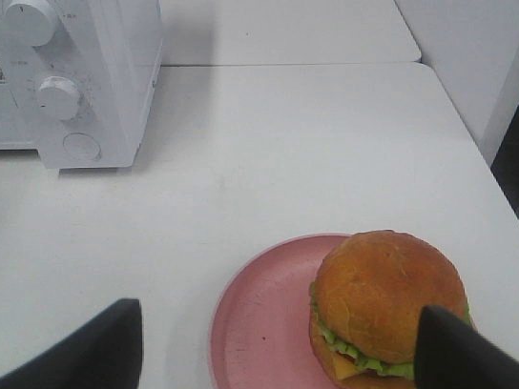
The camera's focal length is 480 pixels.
- From the fingertips, how would one move along the gripper's axes to arrive at the microwave at pixel <93, 86> in m? Format: JSON Count right and up and forward as positive.
- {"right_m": -0.168, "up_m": 0.023, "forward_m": 0.355}
- How do I reposition the tool tip sideways and up or down so it's aimed at the pink plate at pixel <265, 363> in m? Format: JSON Count right and up as positive.
- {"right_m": -0.011, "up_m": -0.169}
- Does the burger at pixel <388, 310> lie closer than 0.5 m to the tips of the claw? Format: JSON
- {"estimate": true}
